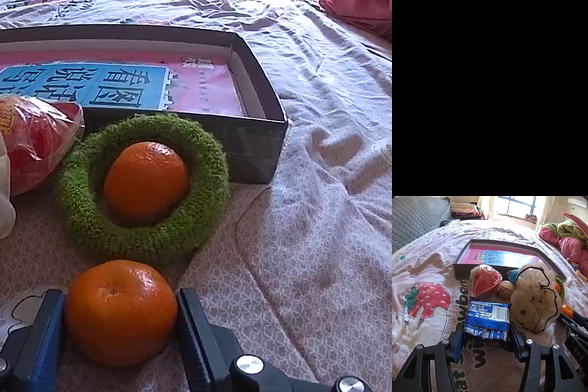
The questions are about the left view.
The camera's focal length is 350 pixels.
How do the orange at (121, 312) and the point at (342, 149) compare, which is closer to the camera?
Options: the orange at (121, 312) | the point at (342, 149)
the orange at (121, 312)
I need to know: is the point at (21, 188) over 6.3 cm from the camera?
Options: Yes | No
Yes
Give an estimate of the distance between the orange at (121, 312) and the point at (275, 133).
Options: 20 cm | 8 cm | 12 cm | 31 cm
12 cm
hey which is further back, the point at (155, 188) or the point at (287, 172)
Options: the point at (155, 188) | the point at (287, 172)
the point at (287, 172)
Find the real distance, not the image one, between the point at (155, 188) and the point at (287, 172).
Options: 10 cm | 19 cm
10 cm
